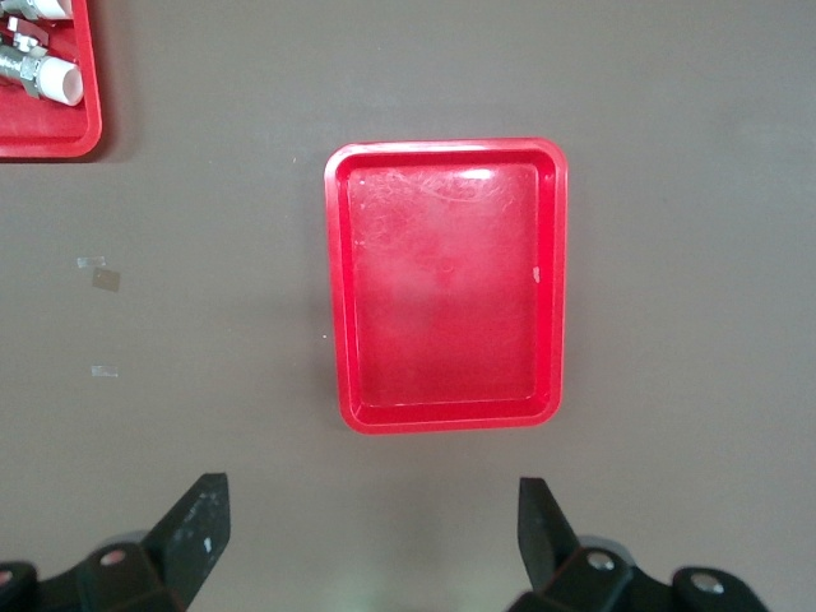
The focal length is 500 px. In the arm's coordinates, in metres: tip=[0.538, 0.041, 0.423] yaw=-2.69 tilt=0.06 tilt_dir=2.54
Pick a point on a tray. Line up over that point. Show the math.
Tray: pixel (449, 230)
Where the gripper would land: (387, 297)
Gap right in the picture ≈ 0.074 m
Gap up in the picture ≈ 0.077 m
Picture right, in the arm's axes = (cos(yaw), sin(yaw)) = (cos(-2.69), sin(-2.69)) = (-0.900, -0.436)
Picture up, in the arm's axes = (-sin(yaw), cos(yaw)) = (0.436, -0.900)
Move = gap right × picture right + gap up × picture up = 0.074 × (-0.900, -0.436) + 0.077 × (0.436, -0.900) = (-0.033, -0.102) m
New position = tip + move = (0.538, 0.041) + (-0.033, -0.102) = (0.505, -0.061) m
Distance to move = √((-0.033)² + (-0.102)²) = 0.107 m
Lined up before moving (within 0.02 m)? 0.107 ≥ 0.02, so no
